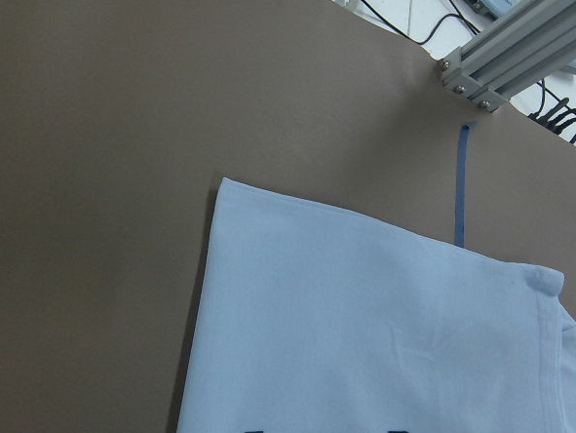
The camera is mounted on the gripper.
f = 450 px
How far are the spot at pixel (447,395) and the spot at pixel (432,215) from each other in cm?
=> 13.6
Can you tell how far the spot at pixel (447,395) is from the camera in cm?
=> 32.1
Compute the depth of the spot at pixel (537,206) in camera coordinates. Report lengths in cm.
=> 43.7
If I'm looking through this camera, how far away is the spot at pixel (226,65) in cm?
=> 31.9
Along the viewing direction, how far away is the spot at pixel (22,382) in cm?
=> 21.3
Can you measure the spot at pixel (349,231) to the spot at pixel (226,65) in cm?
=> 14.6
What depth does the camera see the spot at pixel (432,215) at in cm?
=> 36.8
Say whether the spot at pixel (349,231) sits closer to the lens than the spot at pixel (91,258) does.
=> no
